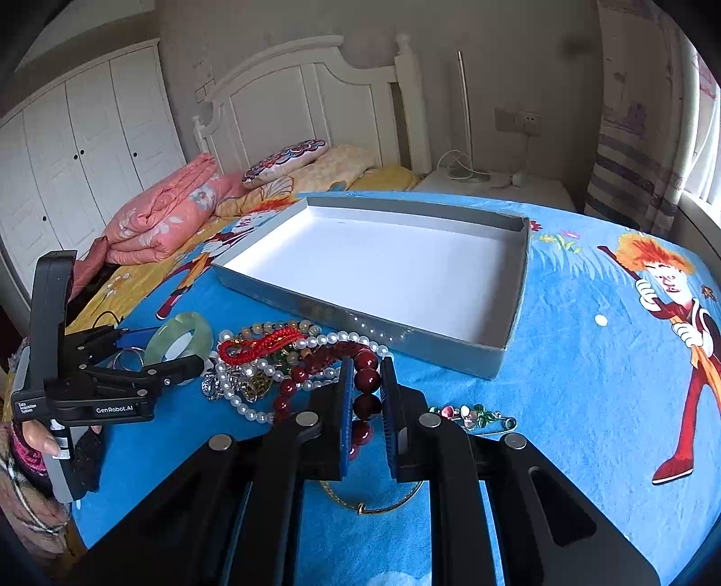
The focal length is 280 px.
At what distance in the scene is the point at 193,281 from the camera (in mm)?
323

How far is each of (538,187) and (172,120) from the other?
248.2 centimetres

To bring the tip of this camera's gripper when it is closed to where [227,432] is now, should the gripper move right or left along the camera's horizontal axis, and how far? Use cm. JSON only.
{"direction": "left", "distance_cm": 9.1}

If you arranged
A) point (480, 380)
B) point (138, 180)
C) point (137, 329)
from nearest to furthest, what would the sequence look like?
point (480, 380), point (137, 329), point (138, 180)

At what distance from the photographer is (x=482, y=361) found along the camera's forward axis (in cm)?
14.5

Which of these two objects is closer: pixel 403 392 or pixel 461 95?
pixel 403 392

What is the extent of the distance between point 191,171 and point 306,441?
52.04 inches

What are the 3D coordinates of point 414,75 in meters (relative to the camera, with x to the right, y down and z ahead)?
(0.184, -0.792, 0.740)

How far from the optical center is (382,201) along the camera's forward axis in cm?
31.5

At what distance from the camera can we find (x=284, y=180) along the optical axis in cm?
88.6

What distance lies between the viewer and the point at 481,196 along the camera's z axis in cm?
71.0

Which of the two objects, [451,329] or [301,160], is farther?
[301,160]

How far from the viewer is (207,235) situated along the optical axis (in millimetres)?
931

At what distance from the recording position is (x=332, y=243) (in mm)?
313

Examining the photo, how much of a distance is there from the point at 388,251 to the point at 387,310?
0.09 metres

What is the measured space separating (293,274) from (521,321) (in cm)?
21.6

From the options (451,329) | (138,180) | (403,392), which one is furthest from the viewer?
(138,180)

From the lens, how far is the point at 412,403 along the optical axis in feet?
0.27

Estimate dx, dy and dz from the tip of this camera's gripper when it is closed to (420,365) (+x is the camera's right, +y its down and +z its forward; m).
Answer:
(0.036, 0.007, 0.045)

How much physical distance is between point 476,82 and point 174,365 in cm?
109.6

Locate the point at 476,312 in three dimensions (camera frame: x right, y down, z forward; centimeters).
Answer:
(8.5, 1.0, 19.7)

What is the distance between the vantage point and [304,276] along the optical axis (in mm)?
272

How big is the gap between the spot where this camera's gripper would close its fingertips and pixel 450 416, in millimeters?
58

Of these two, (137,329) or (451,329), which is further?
(137,329)

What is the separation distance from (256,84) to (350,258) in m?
1.38

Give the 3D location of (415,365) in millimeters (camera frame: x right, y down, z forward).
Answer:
(34, 44, 175)

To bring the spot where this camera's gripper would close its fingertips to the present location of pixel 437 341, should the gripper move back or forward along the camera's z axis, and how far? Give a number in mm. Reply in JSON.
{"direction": "forward", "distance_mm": 25}
